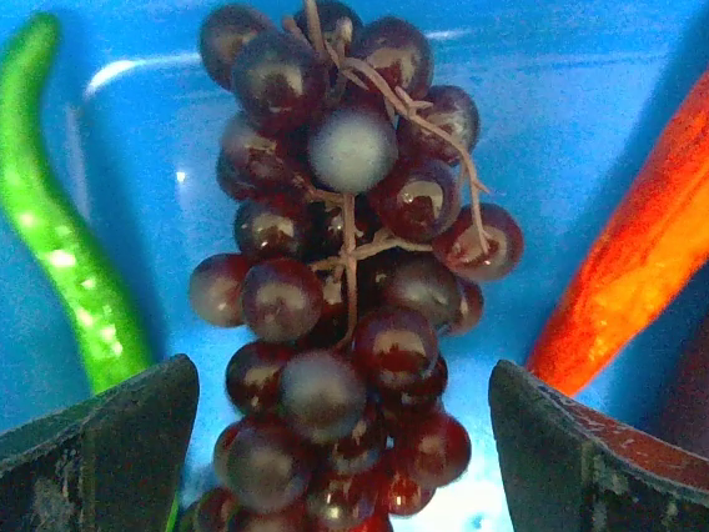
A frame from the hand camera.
Give the pixel coordinates of the dark red grapes. 347,314
Find a green chilli and give the pixel. 61,237
